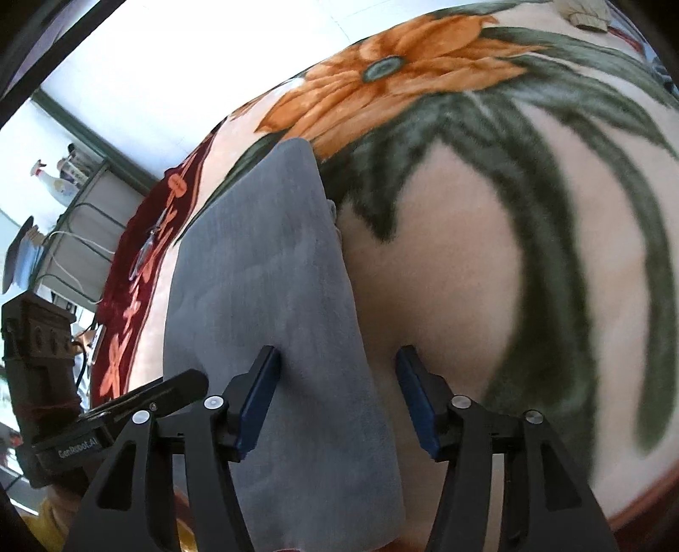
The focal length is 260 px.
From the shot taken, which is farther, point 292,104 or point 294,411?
point 292,104

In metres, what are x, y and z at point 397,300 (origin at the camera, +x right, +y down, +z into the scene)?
(0.026, 0.007, 0.116)

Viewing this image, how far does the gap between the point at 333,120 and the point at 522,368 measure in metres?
0.333

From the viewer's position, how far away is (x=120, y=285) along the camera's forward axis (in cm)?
49.0

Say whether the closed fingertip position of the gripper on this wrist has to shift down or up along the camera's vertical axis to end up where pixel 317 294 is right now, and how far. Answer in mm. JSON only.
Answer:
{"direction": "up", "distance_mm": 32}

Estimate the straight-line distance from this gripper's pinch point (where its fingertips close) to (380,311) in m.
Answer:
0.032

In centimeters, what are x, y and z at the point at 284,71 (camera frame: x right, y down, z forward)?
(-15.4, -58.7, 53.0)

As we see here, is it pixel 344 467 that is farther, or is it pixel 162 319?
pixel 162 319

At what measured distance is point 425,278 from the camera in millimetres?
112

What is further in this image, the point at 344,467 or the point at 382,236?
the point at 382,236

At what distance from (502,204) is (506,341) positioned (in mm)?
62

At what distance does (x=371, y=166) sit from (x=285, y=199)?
2.78 inches

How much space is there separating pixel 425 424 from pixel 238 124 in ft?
2.057

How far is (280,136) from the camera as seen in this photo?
1.203 ft

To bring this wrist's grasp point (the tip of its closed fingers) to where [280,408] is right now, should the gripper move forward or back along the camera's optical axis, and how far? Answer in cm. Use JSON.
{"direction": "back", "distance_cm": 2.2}

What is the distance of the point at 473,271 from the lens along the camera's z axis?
100 mm

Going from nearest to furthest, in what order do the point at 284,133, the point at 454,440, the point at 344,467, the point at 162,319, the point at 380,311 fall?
the point at 454,440
the point at 344,467
the point at 380,311
the point at 162,319
the point at 284,133

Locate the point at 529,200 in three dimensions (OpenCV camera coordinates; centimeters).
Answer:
(8.8, -3.9, 9.3)

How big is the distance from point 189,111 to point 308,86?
50.1 centimetres

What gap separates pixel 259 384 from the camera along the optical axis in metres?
0.088

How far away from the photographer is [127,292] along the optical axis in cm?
45.7

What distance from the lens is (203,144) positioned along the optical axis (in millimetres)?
575

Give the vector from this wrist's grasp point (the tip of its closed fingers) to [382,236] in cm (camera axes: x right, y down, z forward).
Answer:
(2.1, -6.1, 0.4)

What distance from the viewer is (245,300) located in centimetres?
13.3

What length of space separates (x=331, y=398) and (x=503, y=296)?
0.261 ft

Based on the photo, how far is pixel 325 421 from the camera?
9.5cm

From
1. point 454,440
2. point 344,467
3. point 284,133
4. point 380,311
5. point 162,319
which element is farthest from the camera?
point 284,133
